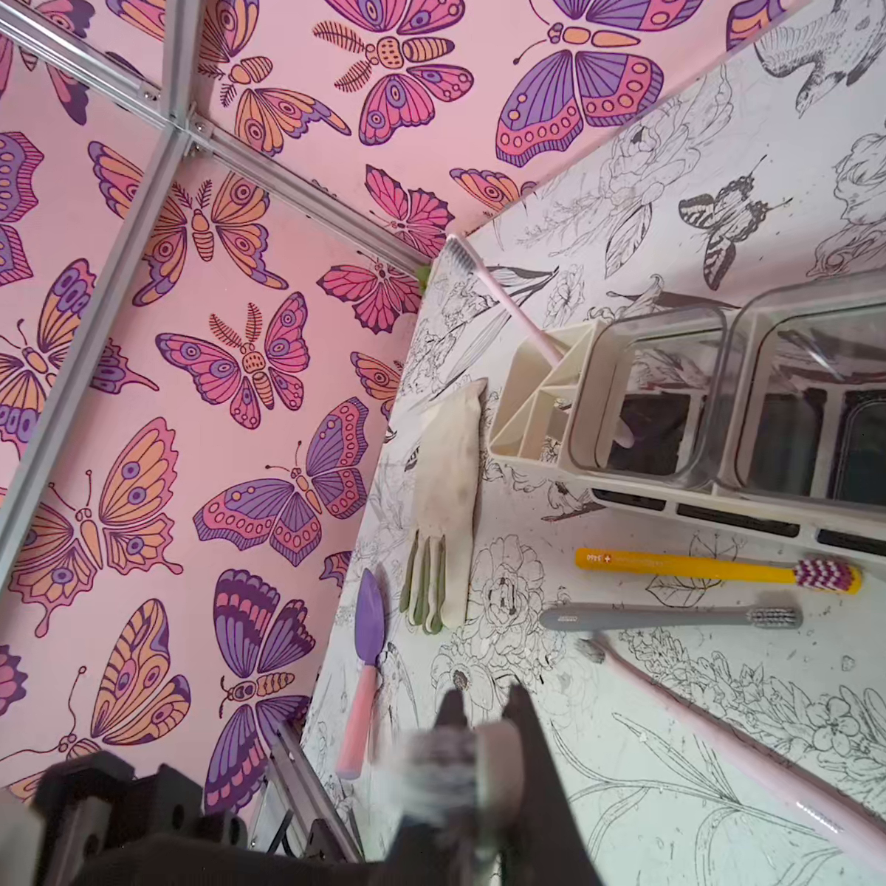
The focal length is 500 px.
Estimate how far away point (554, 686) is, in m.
0.361
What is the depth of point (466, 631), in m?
0.459
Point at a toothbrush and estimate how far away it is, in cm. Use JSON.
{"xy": [814, 574], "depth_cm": 23.7}
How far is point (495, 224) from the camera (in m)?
0.674
